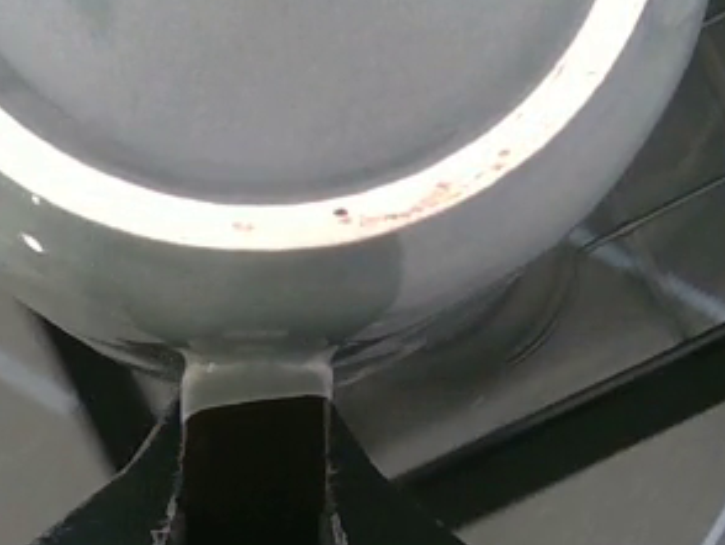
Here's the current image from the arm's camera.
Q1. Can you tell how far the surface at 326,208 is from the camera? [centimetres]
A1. 8.4

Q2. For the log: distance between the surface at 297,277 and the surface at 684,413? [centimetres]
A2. 19.8

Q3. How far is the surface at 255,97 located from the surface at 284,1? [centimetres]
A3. 0.9

